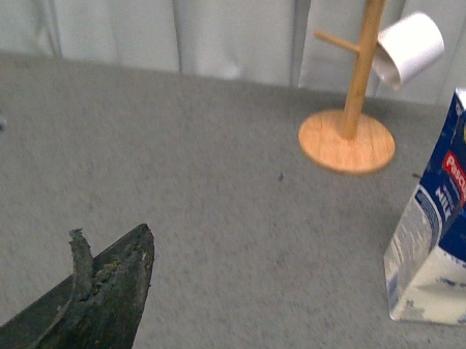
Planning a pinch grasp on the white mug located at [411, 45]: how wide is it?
I'd estimate 0.063 metres.
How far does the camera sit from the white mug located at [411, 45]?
Roughly 0.466 metres.
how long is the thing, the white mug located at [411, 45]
About 0.093 metres, I think.
